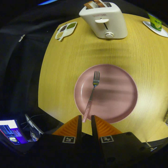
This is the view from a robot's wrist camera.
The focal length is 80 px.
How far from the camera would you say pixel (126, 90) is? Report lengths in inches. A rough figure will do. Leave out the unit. 8
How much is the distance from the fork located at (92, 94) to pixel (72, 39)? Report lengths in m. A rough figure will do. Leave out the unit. 0.36
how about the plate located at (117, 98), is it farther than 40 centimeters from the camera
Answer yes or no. No
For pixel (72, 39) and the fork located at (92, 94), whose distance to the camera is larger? pixel (72, 39)
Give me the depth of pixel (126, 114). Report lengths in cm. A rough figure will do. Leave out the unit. 19
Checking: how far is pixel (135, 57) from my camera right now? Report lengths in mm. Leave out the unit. 199
